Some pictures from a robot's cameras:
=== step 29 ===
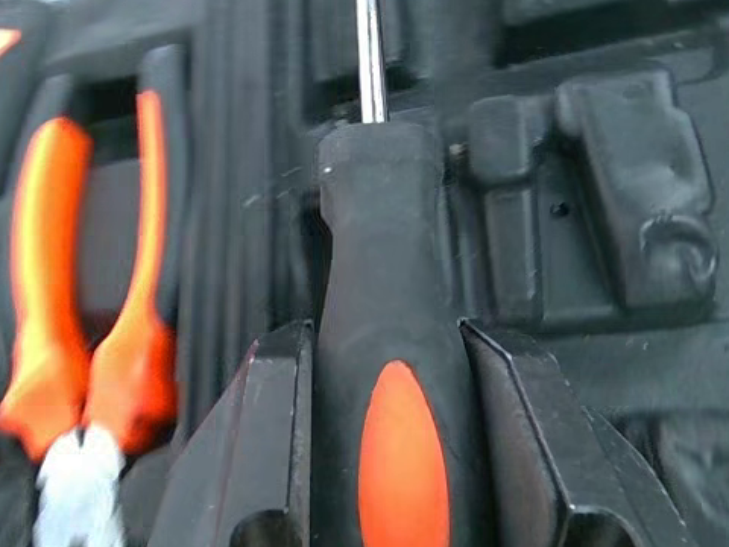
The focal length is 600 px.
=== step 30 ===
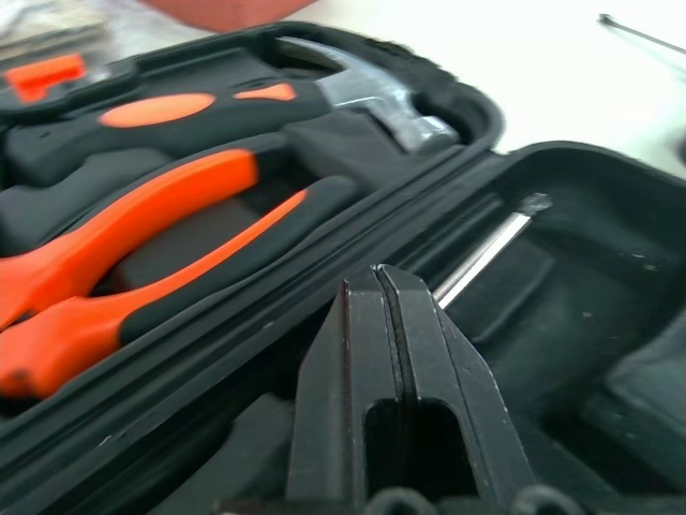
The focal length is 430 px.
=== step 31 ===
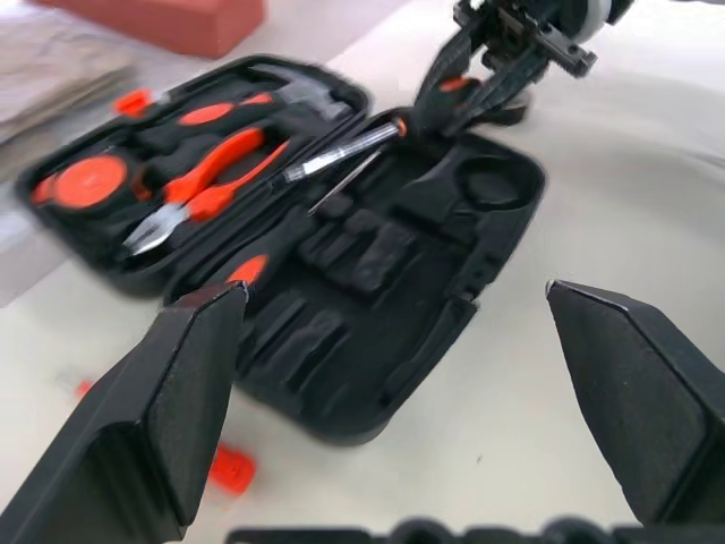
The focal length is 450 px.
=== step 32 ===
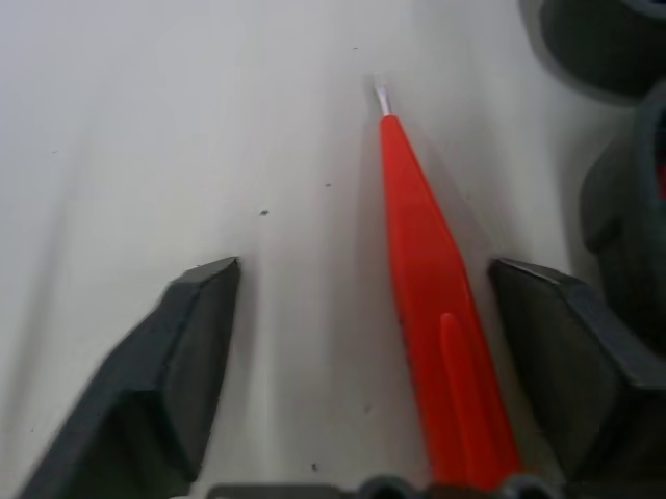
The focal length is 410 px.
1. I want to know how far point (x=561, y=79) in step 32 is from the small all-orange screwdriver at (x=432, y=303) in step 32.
7.9 cm
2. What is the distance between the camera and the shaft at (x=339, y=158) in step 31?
30.6 cm
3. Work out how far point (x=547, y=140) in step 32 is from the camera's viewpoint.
11.1 cm
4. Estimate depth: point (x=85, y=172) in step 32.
11.5 cm
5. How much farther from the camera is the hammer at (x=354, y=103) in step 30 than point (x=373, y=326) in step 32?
7.2 cm
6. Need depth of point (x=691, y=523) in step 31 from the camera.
6.2 cm
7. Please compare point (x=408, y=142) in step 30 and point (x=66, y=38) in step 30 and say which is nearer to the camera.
point (x=408, y=142) in step 30
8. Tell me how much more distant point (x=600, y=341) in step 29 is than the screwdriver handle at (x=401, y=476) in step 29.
3.7 cm
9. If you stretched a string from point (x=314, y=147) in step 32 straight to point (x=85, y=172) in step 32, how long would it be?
6.5 cm
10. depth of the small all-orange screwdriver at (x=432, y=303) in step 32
9.2 cm
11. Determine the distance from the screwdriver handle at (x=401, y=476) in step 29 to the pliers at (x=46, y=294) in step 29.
9.1 cm
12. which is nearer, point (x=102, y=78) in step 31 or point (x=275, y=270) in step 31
point (x=275, y=270) in step 31
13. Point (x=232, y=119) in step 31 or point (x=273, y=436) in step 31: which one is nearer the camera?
point (x=273, y=436) in step 31
